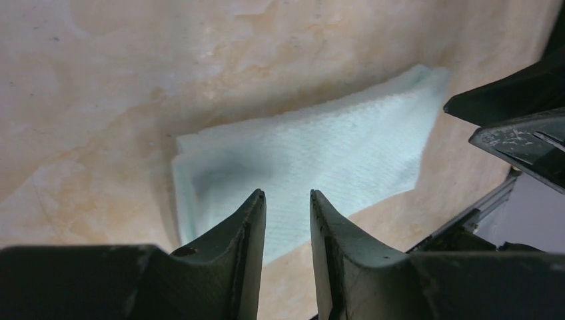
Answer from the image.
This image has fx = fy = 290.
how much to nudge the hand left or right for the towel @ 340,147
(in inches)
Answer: 1.5 inches to the right
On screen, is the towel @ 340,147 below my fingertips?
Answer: no
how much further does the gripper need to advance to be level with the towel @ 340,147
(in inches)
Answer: 2.4 inches
